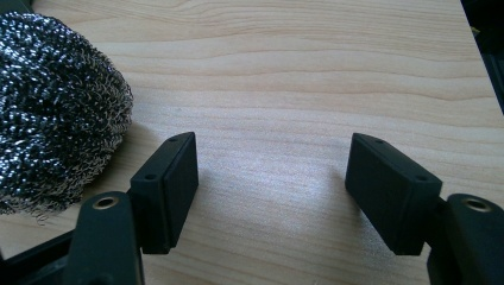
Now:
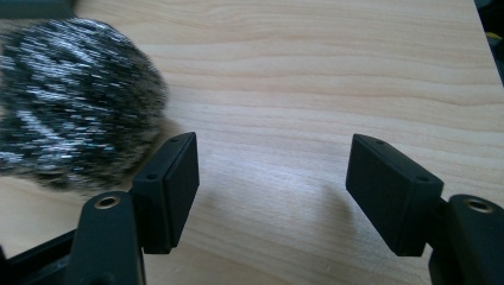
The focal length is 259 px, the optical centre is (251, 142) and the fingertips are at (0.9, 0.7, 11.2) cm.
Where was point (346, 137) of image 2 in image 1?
[332, 137]
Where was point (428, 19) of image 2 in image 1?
[412, 11]
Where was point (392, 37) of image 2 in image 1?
[376, 30]
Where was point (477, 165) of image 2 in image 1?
[467, 163]
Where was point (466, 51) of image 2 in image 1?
[451, 43]
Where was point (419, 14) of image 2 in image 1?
[402, 6]
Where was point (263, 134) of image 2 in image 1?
[241, 138]
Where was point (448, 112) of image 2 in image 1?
[436, 107]
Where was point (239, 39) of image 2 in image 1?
[215, 35]
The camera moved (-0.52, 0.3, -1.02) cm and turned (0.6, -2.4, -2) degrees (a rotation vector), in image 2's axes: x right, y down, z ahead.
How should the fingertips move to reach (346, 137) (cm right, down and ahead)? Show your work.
Same point in image 1: (332, 137)
Lens distortion: small
With the camera's turn undone = (332, 137) rotated by (-0.6, 2.4, 2) degrees = (344, 143)
Disparity in y = 143 - 137 = 6 px, too small to triangulate
Depth by eye ≈ 12.7 cm
Right of the camera = (x - centre x) · depth / focal length = (346 - 251) · 12.7 / 259 = 4.7 cm
Down from the camera = (y - centre y) · depth / focal length = (137 - 142) · 12.7 / 259 = -0.2 cm
Offset = (right, down, depth) - fingertips = (4.7, -0.2, 12.7) - (0.9, 0.7, 11.2) = (3.8, -0.9, 1.5) cm
Between the fingers? no
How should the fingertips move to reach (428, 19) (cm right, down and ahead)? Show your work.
Same point in image 1: (412, 11)
Lens distortion: small
With the camera's turn undone = (412, 11) rotated by (-0.6, 2.4, 2) degrees = (431, 17)
Disparity in x = 431 - 428 = 3 px, too small to triangulate
Depth by eye ≈ 17.1 cm
Right of the camera = (x - centre x) · depth / focal length = (428 - 251) · 17.1 / 259 = 11.7 cm
Down from the camera = (y - centre y) · depth / focal length = (19 - 142) · 17.1 / 259 = -8.1 cm
Offset = (right, down, depth) - fingertips = (11.7, -8.1, 17.1) - (0.9, 0.7, 11.2) = (10.8, -8.8, 5.9) cm
Between the fingers? no
